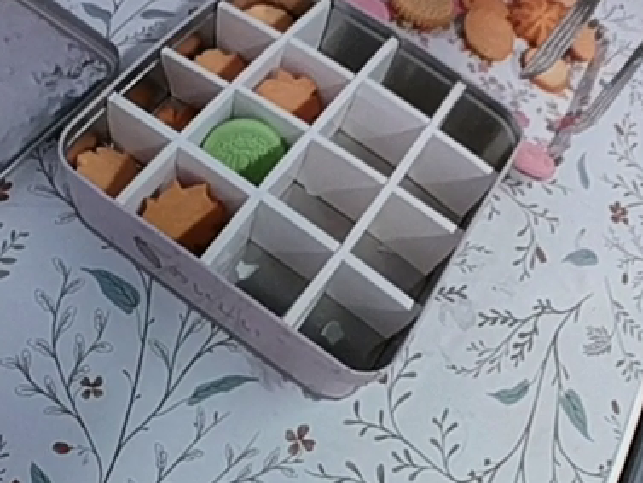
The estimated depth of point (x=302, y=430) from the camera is 27.0 centimeters.
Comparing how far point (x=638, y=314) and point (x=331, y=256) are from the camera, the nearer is point (x=331, y=256).
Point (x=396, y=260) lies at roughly 31.2 centimeters from the camera.
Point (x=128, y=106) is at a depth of 26.3 centimeters.
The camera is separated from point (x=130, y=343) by 26.8 centimeters.
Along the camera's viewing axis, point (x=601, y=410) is 31.3 centimeters out.
